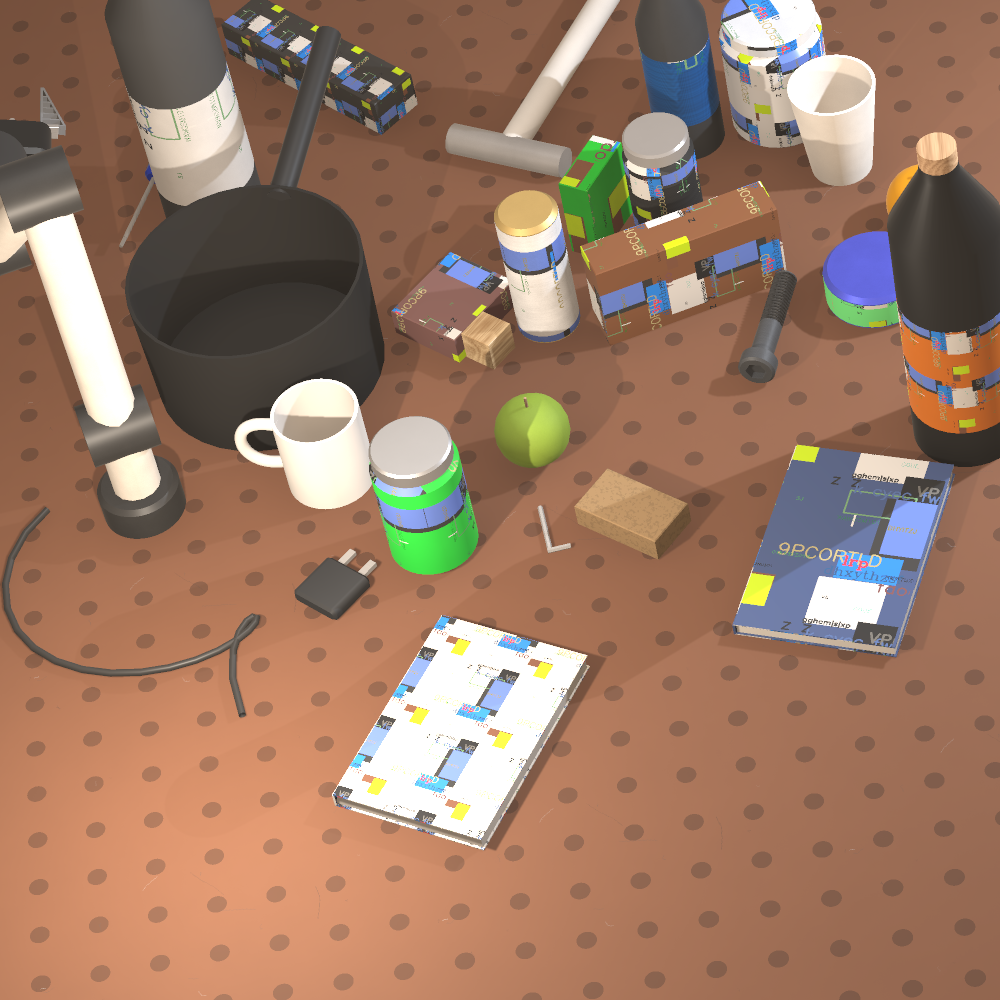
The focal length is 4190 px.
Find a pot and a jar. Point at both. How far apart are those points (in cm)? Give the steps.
Pot: pixel (257, 291), depth ≈ 358.7 cm
Jar: pixel (422, 495), depth ≈ 326.9 cm
Gap in the image plane ≈ 22.9 cm
Depth gap = 358.7 - 326.9 = 31.8 cm
Straight-line distance = sqrt(gap in the image plane^2 + depth gap^2) = sqrt(22.9^2 + 31.8^2) = 39.2 cm
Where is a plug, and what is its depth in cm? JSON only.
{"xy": [334, 586], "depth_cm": 333.7}
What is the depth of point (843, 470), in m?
3.334
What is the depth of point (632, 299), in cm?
345.4
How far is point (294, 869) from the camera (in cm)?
317.1
